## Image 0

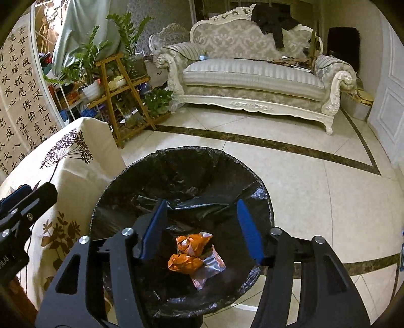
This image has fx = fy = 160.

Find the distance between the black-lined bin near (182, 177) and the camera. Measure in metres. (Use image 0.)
~0.314 m
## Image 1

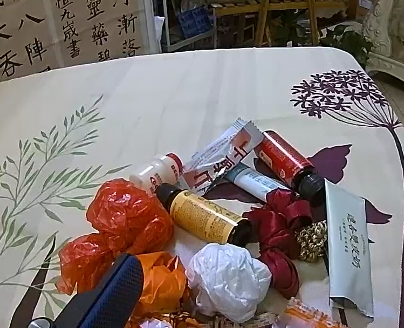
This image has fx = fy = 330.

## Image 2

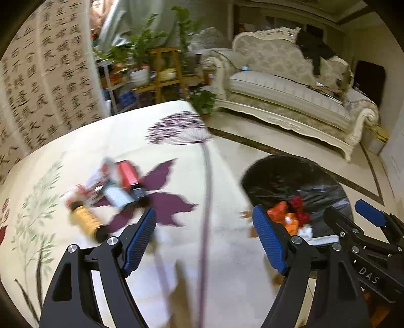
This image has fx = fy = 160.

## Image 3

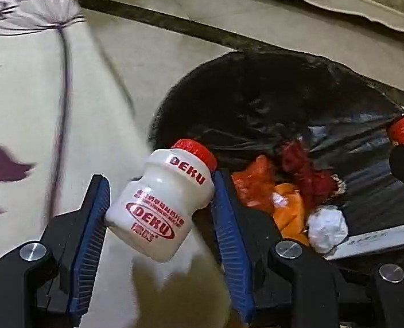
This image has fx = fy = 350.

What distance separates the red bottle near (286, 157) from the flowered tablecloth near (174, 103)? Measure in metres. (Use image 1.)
~0.159 m
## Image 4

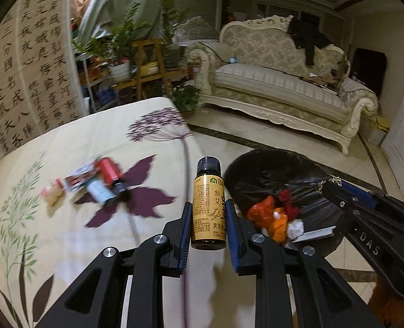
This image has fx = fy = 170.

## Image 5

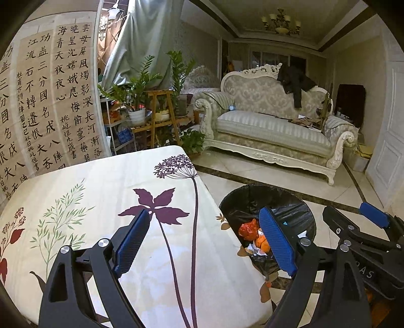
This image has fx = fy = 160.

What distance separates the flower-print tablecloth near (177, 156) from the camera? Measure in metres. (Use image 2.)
~0.222 m
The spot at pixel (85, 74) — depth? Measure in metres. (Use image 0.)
~0.816 m
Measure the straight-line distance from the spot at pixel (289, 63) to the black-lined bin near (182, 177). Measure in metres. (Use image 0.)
~1.383 m
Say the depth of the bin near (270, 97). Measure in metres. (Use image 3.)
~0.389 m
